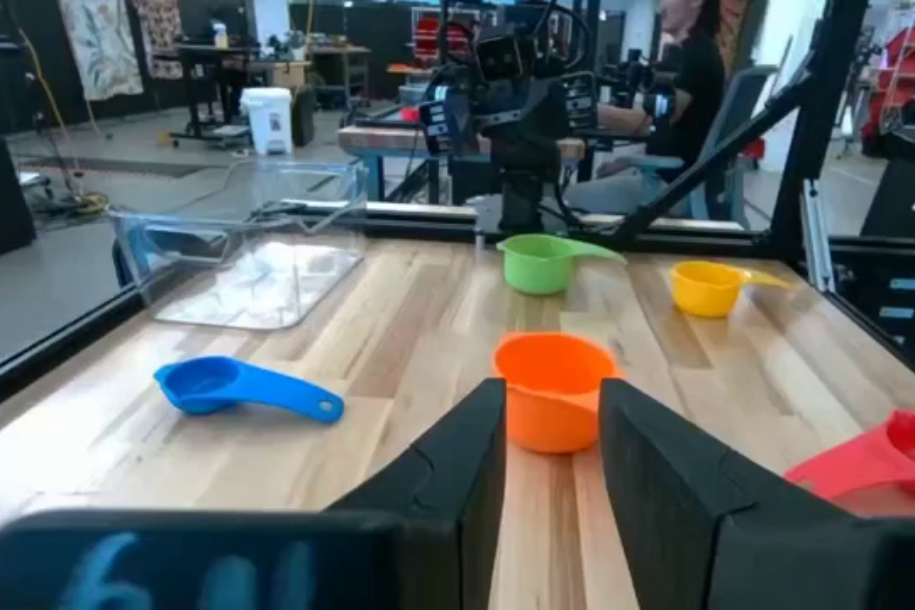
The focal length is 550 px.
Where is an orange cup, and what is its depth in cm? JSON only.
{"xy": [553, 366], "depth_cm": 40.7}
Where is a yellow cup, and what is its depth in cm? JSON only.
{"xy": [707, 282], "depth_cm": 59.7}
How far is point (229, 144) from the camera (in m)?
4.68
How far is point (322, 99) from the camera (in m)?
4.80
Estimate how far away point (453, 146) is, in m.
0.57
